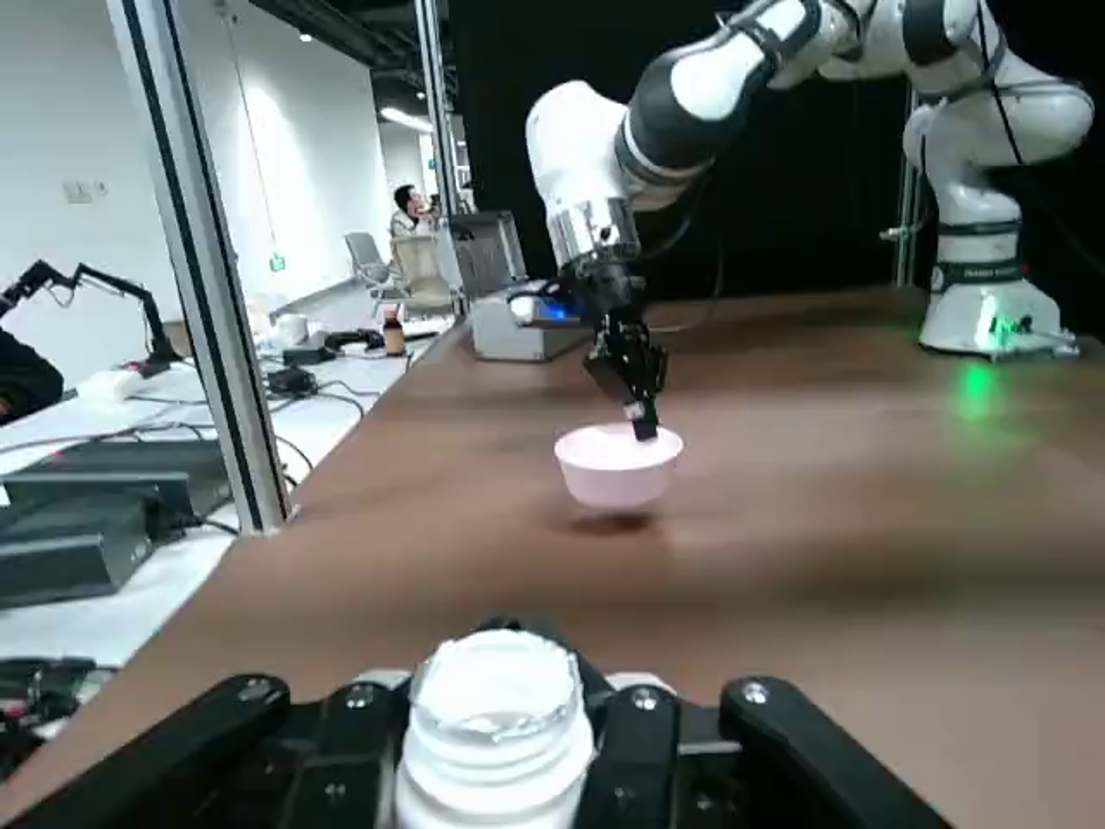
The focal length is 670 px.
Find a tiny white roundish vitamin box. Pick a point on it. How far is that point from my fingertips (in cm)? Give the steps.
Where the fingertips would meet: pixel (520, 641), depth ≈ 15.6 cm
Tiny white roundish vitamin box: pixel (494, 736), depth ≈ 9.5 cm
Forward = object depth - fingertip depth = 9.5 - 15.6 = -6.1 cm
Right of the fingertips ≈ 0.0 cm
Down from the fingertips ≈ -0.6 cm
Total distance = √(forward² + right² + down²) = √((-6.1)² + 0.0² + (-0.6)²) = 6.1 cm
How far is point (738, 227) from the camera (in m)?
1.73
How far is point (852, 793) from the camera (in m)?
0.08
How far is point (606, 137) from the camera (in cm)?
74.9
